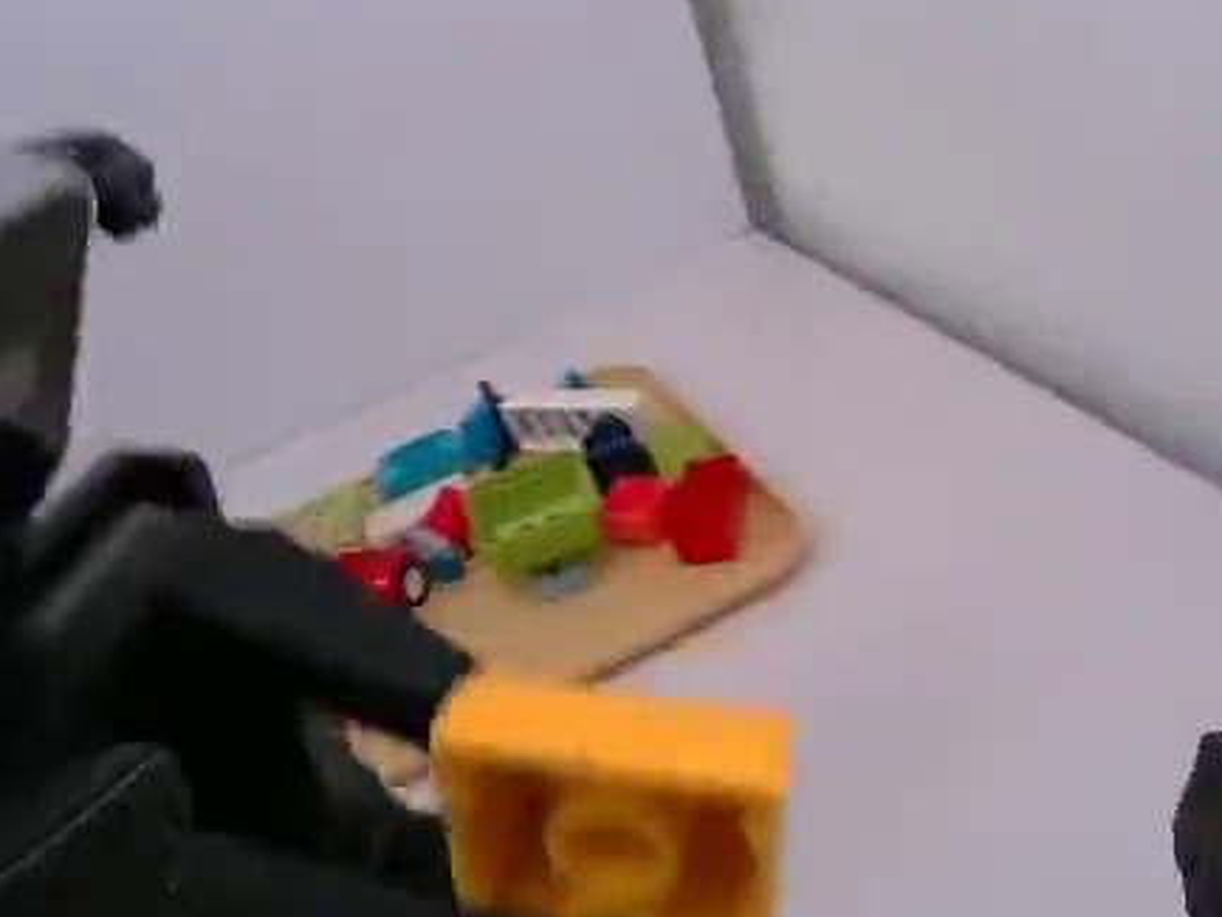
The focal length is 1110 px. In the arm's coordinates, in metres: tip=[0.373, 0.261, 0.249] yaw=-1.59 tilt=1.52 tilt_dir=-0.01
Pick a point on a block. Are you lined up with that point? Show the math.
Block: pixel (616, 836)
Spot straight below the gripper: (717, 873)
Gap right in the image ~ -0.010 m
Gap up in the image ~ 0.006 m
Image right, in the arm's axes = (cos(yaw), sin(yaw)) = (cos(-1.59), sin(-1.59)) = (-0.019, -1.000)
Image up, in the arm's axes = (-sin(yaw), cos(yaw)) = (1.000, -0.019)
Move = gap right * image right + gap up * image up = -0.010 * (-0.019, -1.000) + 0.006 * (1.000, -0.019) = (0.006, 0.010) m
Goal = tip + move = (0.373, 0.261) + (0.006, 0.010) = (0.379, 0.271) m
Distance to move = sqrt(0.006**2 + 0.010**2) = 0.012 m
Lined up (within 0.02 m)? 0.012 < 0.02, so yes
